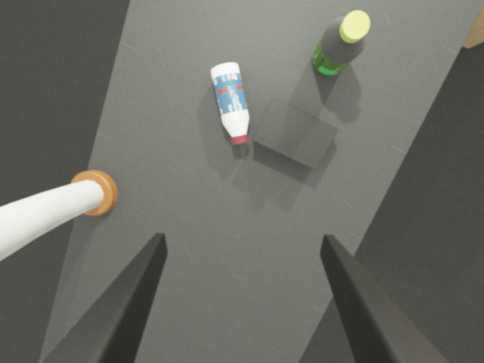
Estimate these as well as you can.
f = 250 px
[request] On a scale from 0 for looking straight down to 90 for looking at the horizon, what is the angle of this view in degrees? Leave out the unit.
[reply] 11
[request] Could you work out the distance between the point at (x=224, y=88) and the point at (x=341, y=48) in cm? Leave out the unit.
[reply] 17.7
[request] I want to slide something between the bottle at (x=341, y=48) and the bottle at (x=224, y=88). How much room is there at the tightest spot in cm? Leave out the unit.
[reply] 12.2
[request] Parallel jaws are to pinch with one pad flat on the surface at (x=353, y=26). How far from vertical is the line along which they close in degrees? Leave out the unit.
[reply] 0
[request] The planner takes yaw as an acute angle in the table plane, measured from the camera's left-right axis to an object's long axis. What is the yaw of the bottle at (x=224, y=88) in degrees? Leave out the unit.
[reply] 77
